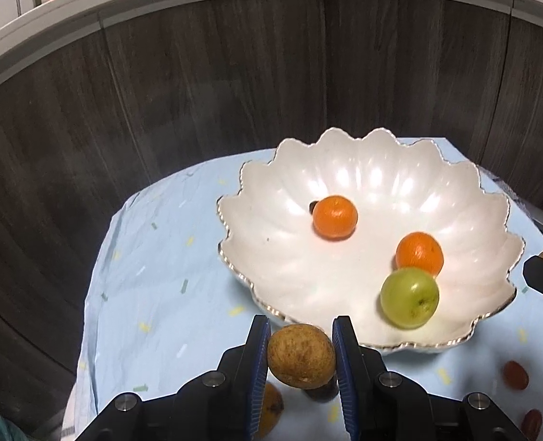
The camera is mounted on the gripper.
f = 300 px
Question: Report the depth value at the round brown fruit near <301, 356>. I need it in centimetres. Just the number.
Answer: 9.7

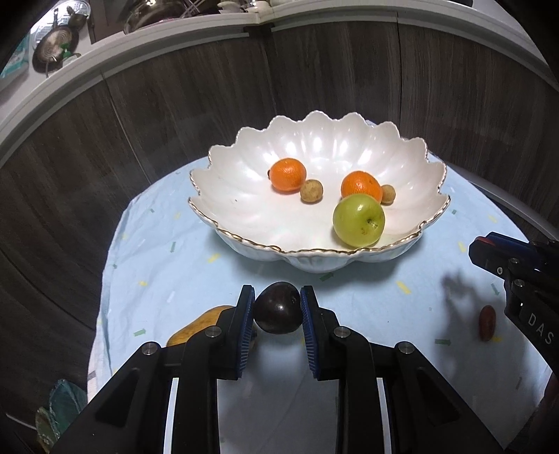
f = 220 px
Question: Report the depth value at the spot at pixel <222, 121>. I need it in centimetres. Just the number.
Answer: 48.7

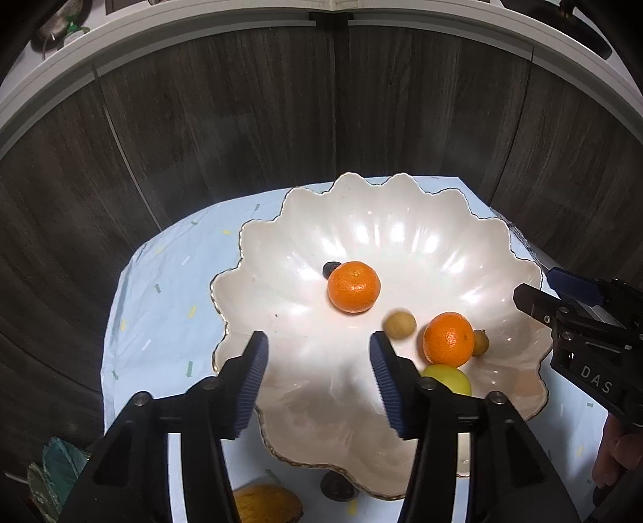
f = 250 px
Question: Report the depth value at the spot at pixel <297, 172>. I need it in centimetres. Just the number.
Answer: 52.6

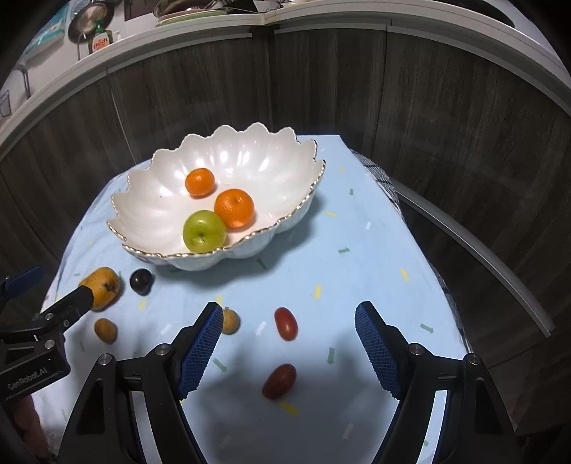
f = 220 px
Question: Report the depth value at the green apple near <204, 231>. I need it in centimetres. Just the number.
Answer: 20.5

